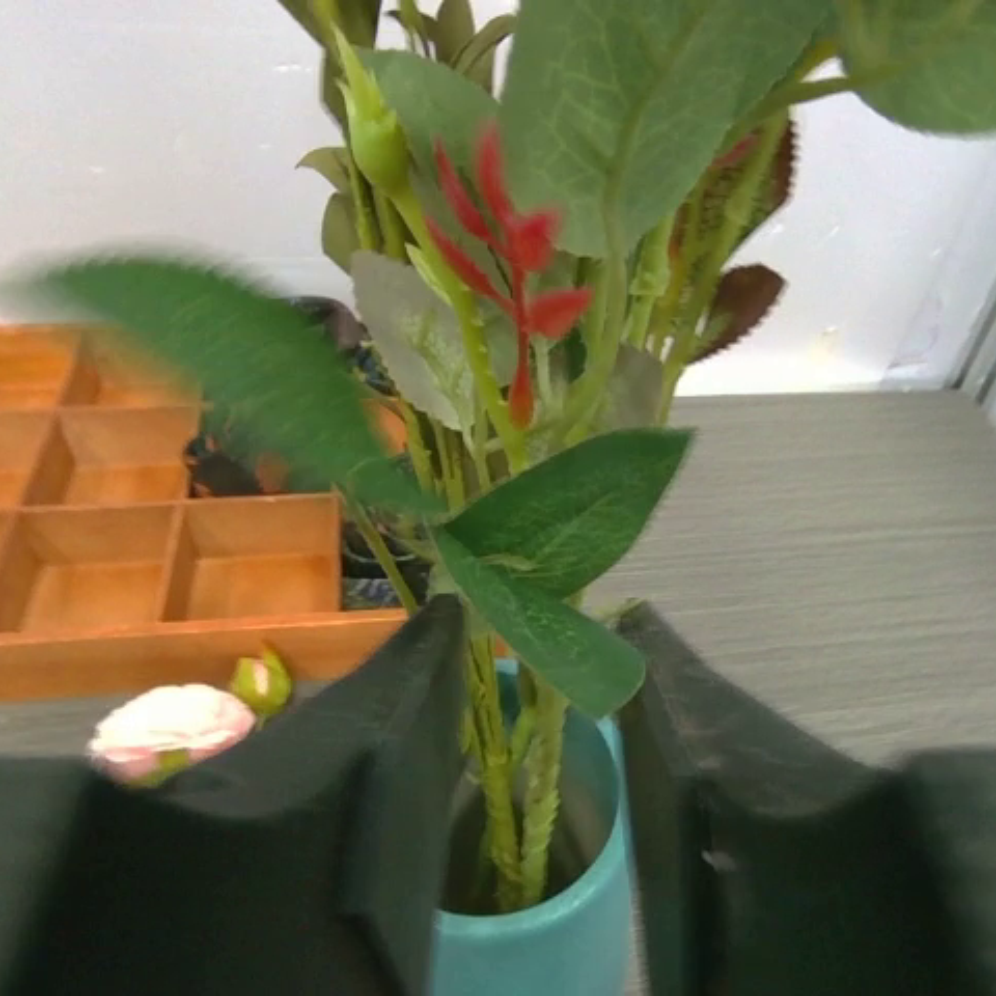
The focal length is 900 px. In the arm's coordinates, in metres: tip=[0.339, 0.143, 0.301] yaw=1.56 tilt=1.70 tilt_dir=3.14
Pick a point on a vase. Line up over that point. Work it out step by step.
Vase: pixel (546, 949)
Going straight down, the gripper lands at: (533, 618)
Error right in the picture: about 0.007 m
Error up in the picture: about -0.021 m
Picture right, in the arm's axes = (cos(yaw), sin(yaw)) = (cos(1.56), sin(1.56)) = (0.011, 1.000)
Picture up, in the arm's axes = (-sin(yaw), cos(yaw)) = (-1.000, 0.011)
Move = error right * picture right + error up * picture up = 0.007 * (0.011, 1.000) + (-0.021) * (-1.000, 0.011) = (0.021, 0.007) m
Target = tip + move = (0.339, 0.143) + (0.021, 0.007) = (0.360, 0.150) m
Length of the move = sqrt(0.021^2 + 0.007^2) = 0.022 m
Lined up already (within 0.02 m)? 0.022 >= 0.02, so no
